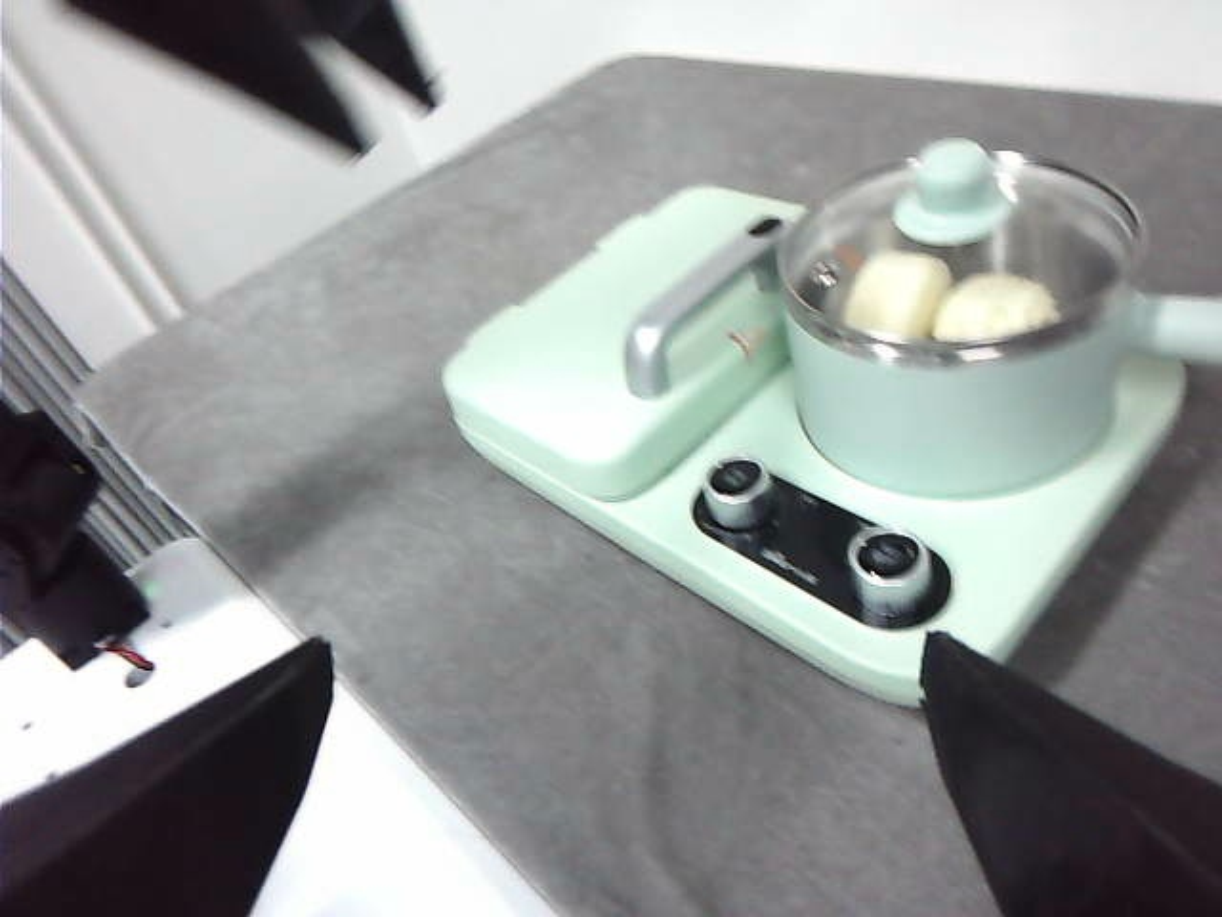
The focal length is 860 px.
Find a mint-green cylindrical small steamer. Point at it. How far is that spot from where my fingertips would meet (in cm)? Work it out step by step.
Where the fingertips would meet: pixel (633, 662), depth: about 12.3 cm
Mint-green cylindrical small steamer: pixel (978, 405), depth: about 36.7 cm
Forward = object depth - fingertip depth = 36.7 - 12.3 = 24.4 cm
Right of the fingertips: about 14.9 cm
Down from the fingertips: about -5.1 cm
Straight-line distance = sqrt(forward^2 + right^2 + down^2) = sqrt(24.4^2 + 14.9^2 + (-5.1)^2) = 29.0 cm
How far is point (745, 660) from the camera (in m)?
0.431
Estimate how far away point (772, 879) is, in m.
0.354
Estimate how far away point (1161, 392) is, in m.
0.424
